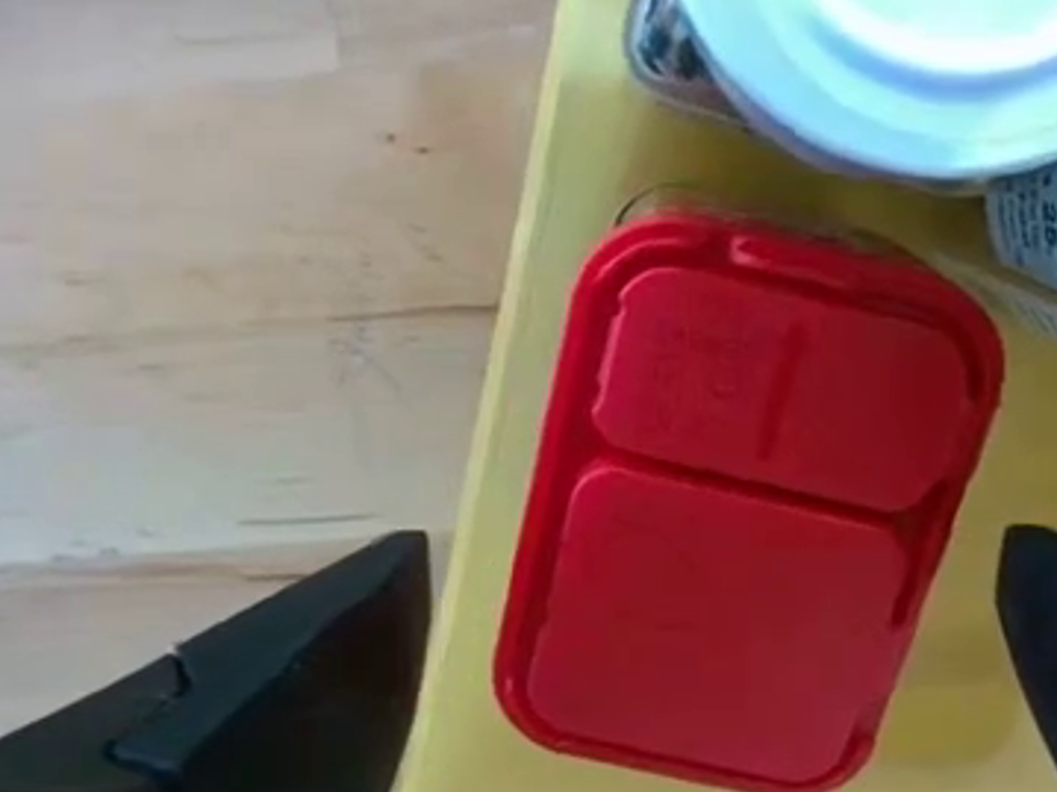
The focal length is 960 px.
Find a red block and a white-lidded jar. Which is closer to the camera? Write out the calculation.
Red block: at (749, 546), depth ≈ 10.8 cm
White-lidded jar: at (964, 10), depth ≈ 6.8 cm
Depths: 6.8 < 10.8
Closer: white-lidded jar
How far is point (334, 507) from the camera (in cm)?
20.1
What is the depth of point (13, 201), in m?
0.184
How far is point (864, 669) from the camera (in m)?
0.111
